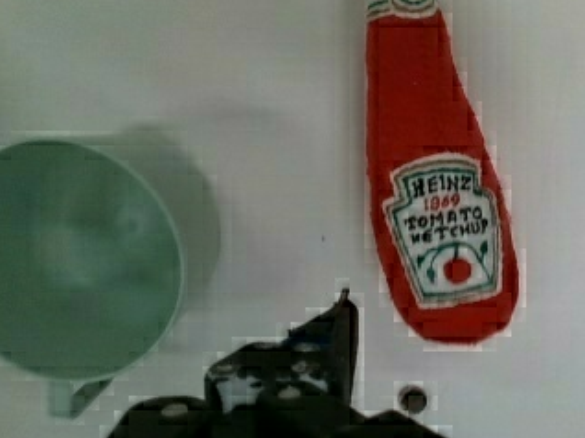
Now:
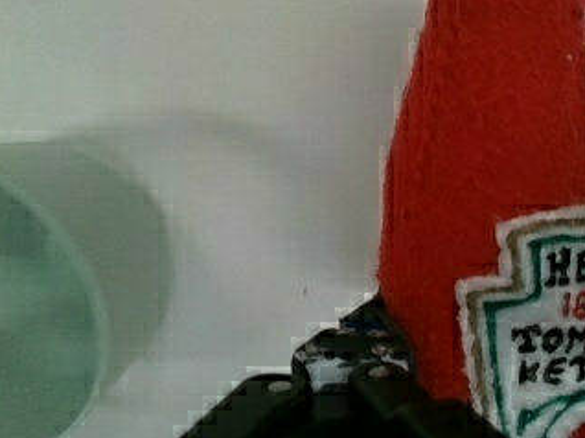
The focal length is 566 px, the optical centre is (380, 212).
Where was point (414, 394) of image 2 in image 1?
on the gripper
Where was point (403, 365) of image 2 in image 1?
on the gripper
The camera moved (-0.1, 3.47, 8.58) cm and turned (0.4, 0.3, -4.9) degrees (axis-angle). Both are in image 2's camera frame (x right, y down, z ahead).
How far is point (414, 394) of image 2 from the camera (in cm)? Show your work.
Same point in image 1: it moves with the camera, so can't triangulate
Depth ~ 10.1 cm
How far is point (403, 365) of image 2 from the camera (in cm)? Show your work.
Same point in image 1: it moves with the camera, so can't triangulate
Depth ~ 11.5 cm
